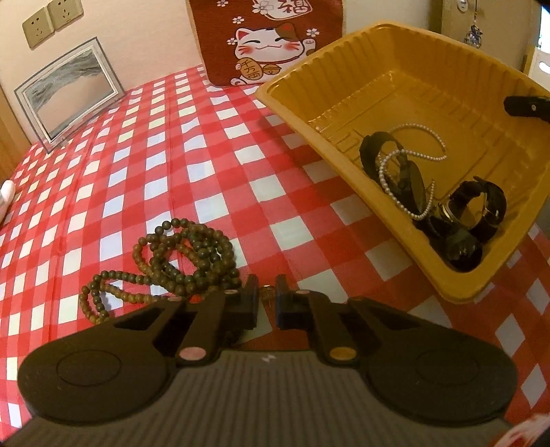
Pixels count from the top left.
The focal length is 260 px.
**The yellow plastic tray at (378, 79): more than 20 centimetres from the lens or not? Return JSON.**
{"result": true}

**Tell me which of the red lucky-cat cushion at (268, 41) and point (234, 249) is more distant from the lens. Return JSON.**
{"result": "red lucky-cat cushion at (268, 41)"}

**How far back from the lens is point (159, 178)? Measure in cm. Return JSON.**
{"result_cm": 25.5}

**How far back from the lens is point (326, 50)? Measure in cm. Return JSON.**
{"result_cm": 23.9}

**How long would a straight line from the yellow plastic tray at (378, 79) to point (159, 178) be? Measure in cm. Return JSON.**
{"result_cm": 29.0}

